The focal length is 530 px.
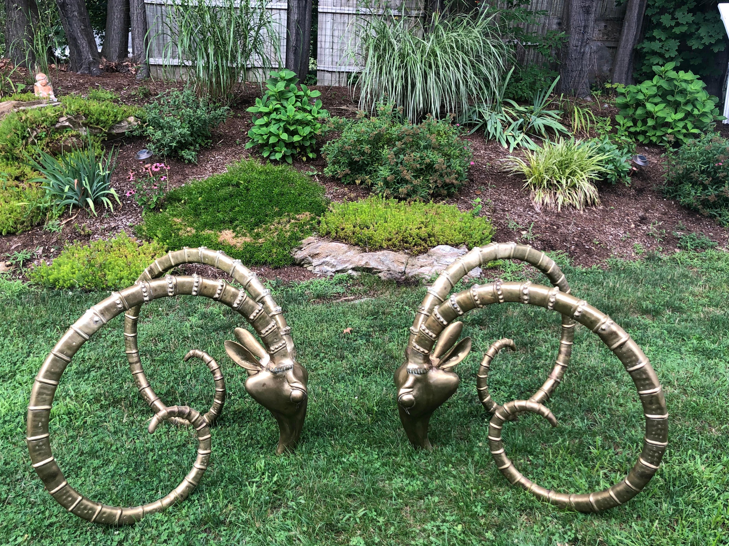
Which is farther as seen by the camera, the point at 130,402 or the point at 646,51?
the point at 646,51

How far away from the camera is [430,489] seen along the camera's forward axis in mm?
2285

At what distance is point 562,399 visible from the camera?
2883mm

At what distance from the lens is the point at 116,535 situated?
205 cm

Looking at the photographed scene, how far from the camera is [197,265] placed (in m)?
4.80

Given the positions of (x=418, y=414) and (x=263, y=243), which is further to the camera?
(x=263, y=243)

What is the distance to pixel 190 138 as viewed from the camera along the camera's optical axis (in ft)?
19.2

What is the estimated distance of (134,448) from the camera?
2528 millimetres

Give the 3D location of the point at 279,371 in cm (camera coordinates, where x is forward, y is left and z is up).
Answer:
(217, 35, -41)

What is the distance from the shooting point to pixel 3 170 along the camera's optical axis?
5.57m

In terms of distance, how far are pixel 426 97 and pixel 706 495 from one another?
5.40 metres

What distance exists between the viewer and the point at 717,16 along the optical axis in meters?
7.76

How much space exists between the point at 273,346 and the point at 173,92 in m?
4.89

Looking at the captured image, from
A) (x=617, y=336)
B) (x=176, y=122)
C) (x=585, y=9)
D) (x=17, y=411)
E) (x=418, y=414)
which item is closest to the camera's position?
(x=617, y=336)

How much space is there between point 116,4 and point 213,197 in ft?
16.2

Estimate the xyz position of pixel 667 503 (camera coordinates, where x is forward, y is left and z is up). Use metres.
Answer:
(2.14, -1.21, -0.92)

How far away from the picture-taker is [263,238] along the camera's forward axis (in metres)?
4.98

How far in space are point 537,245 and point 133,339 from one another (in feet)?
12.8

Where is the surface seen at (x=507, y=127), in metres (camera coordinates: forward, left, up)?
(6.92, -1.85, 1.88)

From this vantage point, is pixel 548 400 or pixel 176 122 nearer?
pixel 548 400

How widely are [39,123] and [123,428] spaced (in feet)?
14.7

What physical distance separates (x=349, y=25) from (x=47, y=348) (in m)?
6.23

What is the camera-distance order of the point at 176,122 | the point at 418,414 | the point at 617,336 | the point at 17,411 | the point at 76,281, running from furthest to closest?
the point at 176,122, the point at 76,281, the point at 17,411, the point at 418,414, the point at 617,336
